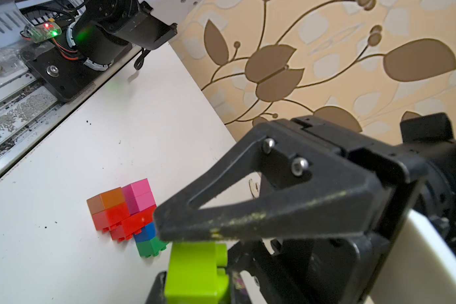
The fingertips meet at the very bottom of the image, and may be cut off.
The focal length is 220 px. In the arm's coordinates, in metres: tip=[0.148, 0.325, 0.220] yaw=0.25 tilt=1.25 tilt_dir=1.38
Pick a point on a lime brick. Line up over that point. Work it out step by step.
Lime brick: pixel (192, 295)
Going straight down, the gripper lands at: (19, 300)
Offset right in the image ~ -0.016 m (as if seen from straight overhead; perspective puts the point's pixel right of the landing spot)
Offset up in the image ~ -0.004 m
Image right, in the arm's axes = (cos(yaw), sin(yaw)) = (cos(0.25), sin(0.25)) = (0.969, 0.247)
Image up, in the arm's axes = (-sin(yaw), cos(yaw)) = (-0.247, 0.969)
Move = offset right * image right + offset up * image up = -0.016 * (0.969, 0.247) + (-0.004) * (-0.247, 0.969) = (-0.015, -0.008) m
Target = tip + move = (0.148, 0.325) + (-0.015, -0.008) = (0.133, 0.317) m
Distance to move = sqrt((-0.015)**2 + (-0.008)**2) = 0.017 m
Lined up before the move (within 0.02 m)? 0.017 < 0.02, so yes
